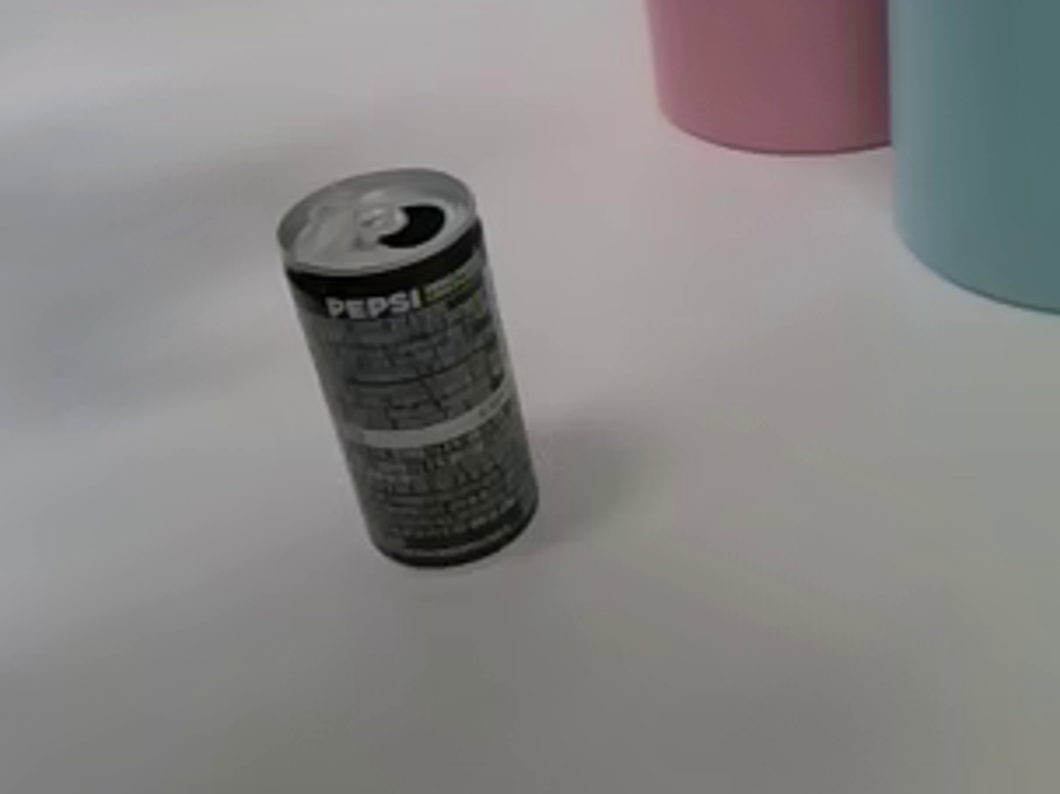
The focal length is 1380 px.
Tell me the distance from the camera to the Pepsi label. 35.2 cm
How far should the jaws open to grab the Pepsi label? 4.9 cm
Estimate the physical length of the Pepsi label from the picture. 11.1 cm
